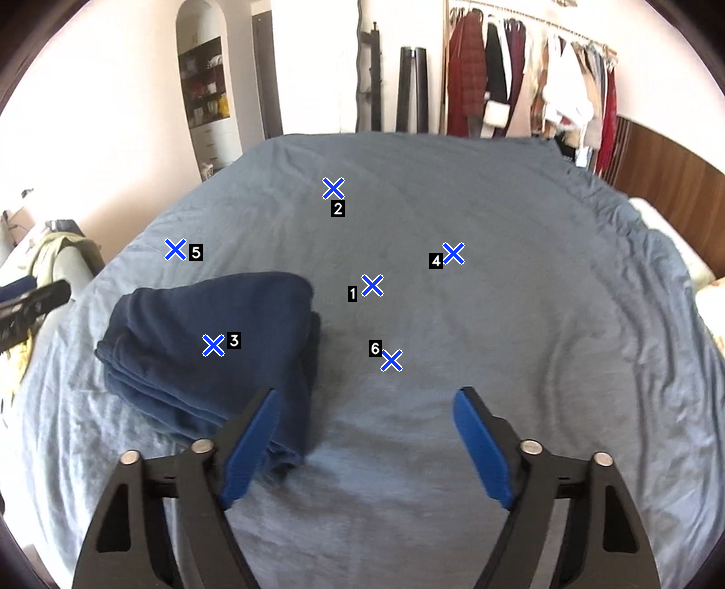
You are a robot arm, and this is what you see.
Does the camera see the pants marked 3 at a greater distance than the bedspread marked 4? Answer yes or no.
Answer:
No.
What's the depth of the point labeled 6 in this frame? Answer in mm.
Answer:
Approx. 304 millimeters.
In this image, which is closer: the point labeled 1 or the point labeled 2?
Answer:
The point labeled 1.
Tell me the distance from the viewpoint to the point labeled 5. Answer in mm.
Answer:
Approx. 487 millimeters.
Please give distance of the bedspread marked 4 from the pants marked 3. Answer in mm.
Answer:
Approx. 372 millimeters.
